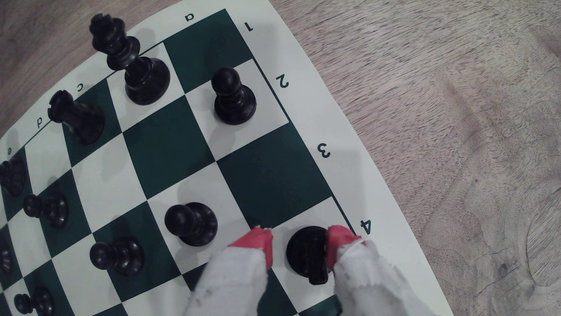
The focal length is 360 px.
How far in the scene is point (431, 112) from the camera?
160 millimetres

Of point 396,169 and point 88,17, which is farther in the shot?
point 88,17

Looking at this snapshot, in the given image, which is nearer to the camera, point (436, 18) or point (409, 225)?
point (409, 225)

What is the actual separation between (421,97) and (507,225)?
0.079 metres

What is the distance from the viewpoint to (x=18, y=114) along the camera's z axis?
0.166 m

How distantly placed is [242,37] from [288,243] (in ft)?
0.332

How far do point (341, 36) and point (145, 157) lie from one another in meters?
0.112

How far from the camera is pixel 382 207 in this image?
0.492 feet

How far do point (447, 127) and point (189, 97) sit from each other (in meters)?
0.124

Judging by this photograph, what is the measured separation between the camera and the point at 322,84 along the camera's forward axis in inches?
6.39

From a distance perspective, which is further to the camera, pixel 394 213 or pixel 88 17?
pixel 88 17

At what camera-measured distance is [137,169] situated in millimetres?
155

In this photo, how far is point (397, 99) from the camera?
162mm

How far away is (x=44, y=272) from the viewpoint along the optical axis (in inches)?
5.64

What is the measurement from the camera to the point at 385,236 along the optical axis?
0.147 m

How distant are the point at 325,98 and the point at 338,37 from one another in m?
0.036

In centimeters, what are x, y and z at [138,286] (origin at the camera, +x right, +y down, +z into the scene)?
(-7.2, 5.6, 14.3)

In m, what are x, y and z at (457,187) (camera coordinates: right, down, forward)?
(0.076, 0.010, 0.152)

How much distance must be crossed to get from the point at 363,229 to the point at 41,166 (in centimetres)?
17.6

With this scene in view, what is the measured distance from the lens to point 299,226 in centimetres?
14.9

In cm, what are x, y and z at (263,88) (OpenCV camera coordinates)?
(-1.4, -3.5, 16.2)
